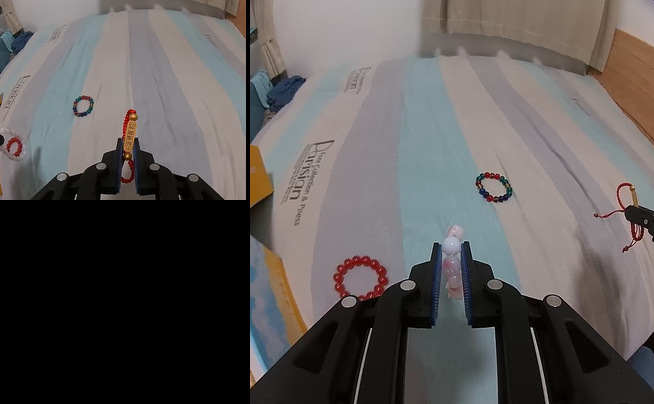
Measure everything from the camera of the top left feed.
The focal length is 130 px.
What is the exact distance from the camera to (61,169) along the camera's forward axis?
21.2 cm

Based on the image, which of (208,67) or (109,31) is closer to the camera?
(208,67)

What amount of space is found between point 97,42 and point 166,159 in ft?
1.87

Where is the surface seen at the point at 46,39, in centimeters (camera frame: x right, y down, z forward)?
(-57.1, -46.6, 74.0)

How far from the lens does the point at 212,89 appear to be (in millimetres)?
307

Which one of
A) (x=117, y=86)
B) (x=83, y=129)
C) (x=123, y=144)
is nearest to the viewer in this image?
(x=123, y=144)

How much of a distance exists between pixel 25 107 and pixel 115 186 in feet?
1.44

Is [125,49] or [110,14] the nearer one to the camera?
[125,49]

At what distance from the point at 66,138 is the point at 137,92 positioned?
20.8cm

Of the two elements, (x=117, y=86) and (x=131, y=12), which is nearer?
(x=117, y=86)

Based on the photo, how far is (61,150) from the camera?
0.24 metres

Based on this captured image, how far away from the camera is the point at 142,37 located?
0.55 m

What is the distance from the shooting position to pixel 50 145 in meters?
0.25

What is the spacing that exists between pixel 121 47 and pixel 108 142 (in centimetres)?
39.2

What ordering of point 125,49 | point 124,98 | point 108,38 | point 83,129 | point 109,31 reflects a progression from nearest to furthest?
1. point 83,129
2. point 124,98
3. point 125,49
4. point 108,38
5. point 109,31

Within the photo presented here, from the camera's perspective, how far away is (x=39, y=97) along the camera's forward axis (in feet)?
1.19

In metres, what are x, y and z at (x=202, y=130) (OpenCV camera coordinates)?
(0.174, 0.064, 0.233)

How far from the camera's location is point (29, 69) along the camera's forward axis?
52.1cm

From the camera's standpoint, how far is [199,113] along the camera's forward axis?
0.858ft

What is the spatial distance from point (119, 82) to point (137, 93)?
0.07m

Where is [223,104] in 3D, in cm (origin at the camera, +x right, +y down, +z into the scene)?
(27.9, 0.6, 26.7)

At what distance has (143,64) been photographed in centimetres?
40.5

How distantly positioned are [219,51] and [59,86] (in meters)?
0.72
